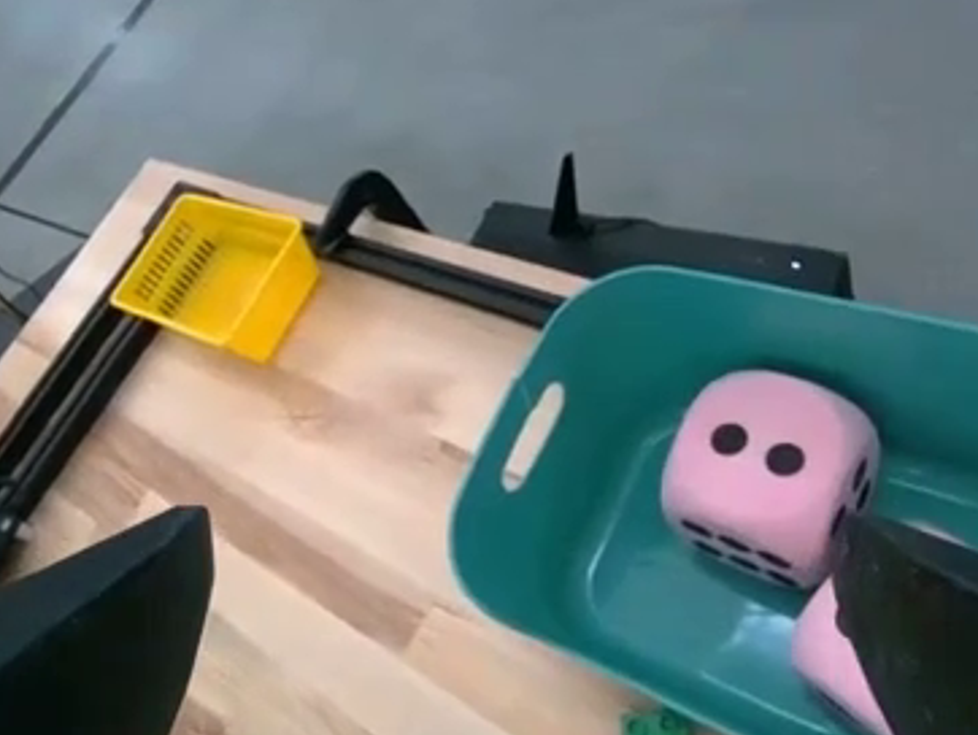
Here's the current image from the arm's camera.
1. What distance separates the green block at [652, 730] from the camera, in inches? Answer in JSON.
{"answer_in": 17.0}
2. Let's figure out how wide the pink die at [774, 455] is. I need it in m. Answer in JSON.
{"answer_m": 0.090}
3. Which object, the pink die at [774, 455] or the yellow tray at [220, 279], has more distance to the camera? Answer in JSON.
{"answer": "yellow tray"}
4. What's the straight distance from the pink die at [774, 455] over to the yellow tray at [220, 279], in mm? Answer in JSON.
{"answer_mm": 510}
